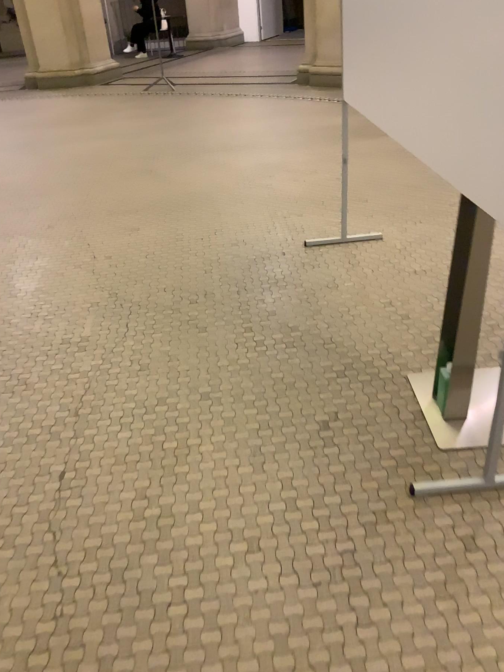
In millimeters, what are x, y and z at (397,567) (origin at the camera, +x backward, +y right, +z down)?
(-1485, 364, 578)

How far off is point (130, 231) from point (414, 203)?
5.78 ft

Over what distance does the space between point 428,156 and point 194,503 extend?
49.5 inches

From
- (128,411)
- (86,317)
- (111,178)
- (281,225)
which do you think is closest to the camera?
(128,411)

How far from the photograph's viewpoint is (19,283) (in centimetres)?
311

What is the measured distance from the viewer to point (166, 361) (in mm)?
2352

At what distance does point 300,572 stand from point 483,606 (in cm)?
43

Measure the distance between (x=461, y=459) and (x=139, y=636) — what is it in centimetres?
104

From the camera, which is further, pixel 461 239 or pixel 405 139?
pixel 405 139

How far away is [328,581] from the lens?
1463 millimetres

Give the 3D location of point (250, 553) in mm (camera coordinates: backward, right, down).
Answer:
(-1549, -4, 566)

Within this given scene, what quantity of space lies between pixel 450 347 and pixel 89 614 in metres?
1.28

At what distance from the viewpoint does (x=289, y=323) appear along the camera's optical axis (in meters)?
2.53

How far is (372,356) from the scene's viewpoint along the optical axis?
2.27m

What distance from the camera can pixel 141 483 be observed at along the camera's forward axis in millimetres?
1795

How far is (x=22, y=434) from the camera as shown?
2.05 metres

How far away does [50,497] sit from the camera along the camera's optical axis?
1785mm

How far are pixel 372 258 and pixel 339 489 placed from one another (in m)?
1.60

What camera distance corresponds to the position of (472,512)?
162 cm

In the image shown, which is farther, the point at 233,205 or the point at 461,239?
the point at 233,205

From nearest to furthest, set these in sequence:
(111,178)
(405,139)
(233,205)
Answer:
(405,139)
(233,205)
(111,178)

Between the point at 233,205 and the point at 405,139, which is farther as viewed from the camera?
the point at 233,205

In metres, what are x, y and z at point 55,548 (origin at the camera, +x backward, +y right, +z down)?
(-1.62, -0.53, 0.58)
